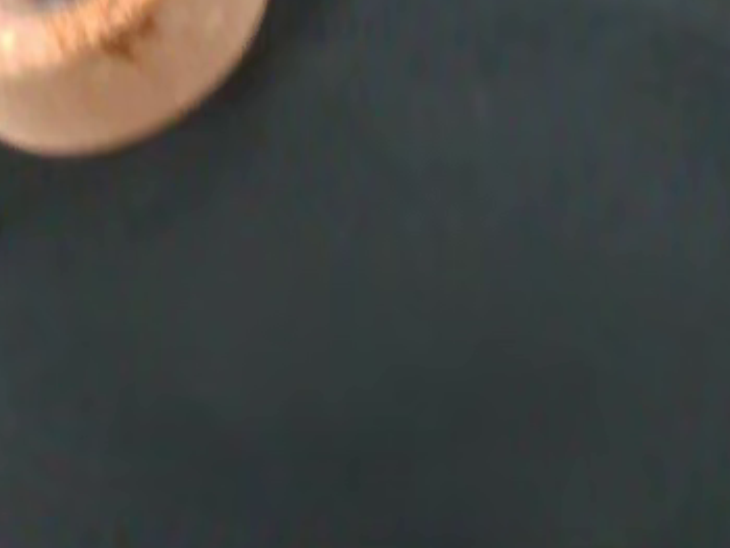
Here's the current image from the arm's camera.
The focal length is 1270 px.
Tell me the distance between the camera and the point at (355, 438). I need it in millimeters. Say it as you would aloud.
two hundred twenty-nine millimetres

If I'm looking through this camera, how far away is the point at (372, 271)? I need it in millimeters. Say it as you would aloud.
two hundred forty-three millimetres

How far is the point at (699, 361) away from the point at (528, 71)? I need it in millimeters. Say it as you would aloud.
seventy-one millimetres

So how far away from us is the point at (226, 451) in this picture? I need it in millimeters. Say it as you would aloud.
two hundred thirty-five millimetres

Next, the distance between the point at (372, 271) and the point at (226, 451). I need it in millimeters. Say it as you would aloud.
forty-four millimetres

Tell me the distance between the camera and the point at (113, 303). I need it in millimeters. Say it as you would aloud.
two hundred fifty-eight millimetres

In this picture, how far from the camera is the point at (699, 361)? I need it in millimeters. Say it as you would aloud.
two hundred sixteen millimetres

What's the straight distance from the point at (539, 173) over to the point at (355, 438)? I need it in millimeters. Say it as you would aloud.
sixty-one millimetres

